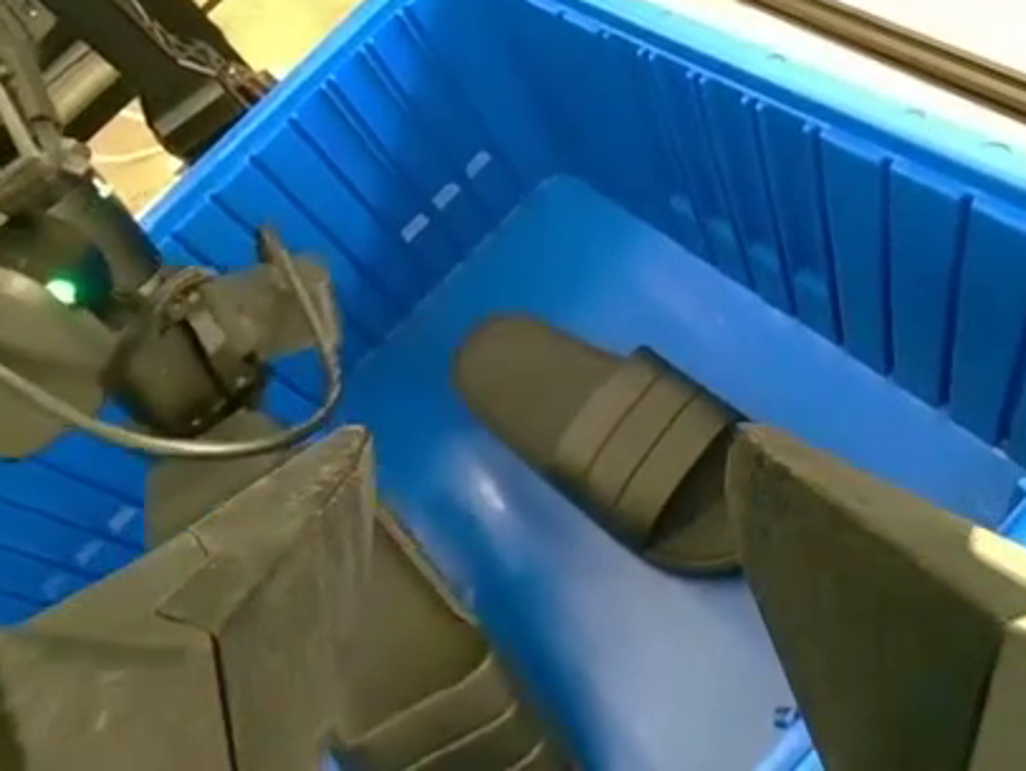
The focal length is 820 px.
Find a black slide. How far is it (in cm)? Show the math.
Pixel: (600, 415)
Edges: (572, 495), (668, 362)
Span in pixels = √((668 - 572)² + (495 - 362)²) = 164 px
Physical span ≈ 9.3 cm
Distance from the camera = focal length · physical span / span in pixels = 820 · 9.3 / 164 = 46.5 cm
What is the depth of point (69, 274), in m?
0.269
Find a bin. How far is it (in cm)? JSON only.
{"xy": [531, 150], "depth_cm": 59.6}
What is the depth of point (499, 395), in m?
0.520
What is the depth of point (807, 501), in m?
0.084
